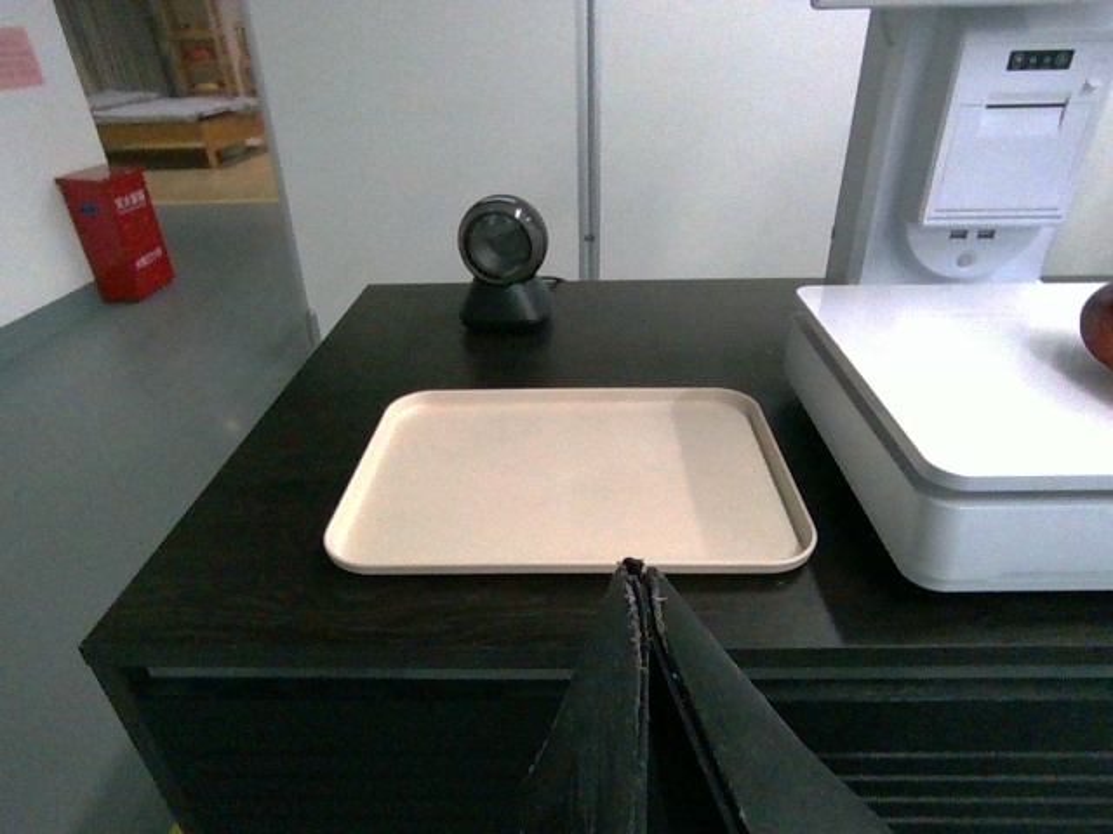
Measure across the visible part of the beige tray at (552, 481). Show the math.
True span ≈ 30.4 cm
Endpoints: (352, 481), (792, 481)
Span in the image = 792 - 352 = 440 px
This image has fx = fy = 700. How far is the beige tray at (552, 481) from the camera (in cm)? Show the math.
Depth = focal length × true span / span in the image = 700 × 30.4 / 440 = 48.4 cm
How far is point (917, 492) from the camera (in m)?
0.364
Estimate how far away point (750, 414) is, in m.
0.565
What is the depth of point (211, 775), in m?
0.420
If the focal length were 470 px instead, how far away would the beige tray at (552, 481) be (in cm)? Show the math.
Depth = focal length × true span / span in the image = 470 × 30.4 / 440 = 32.5 cm
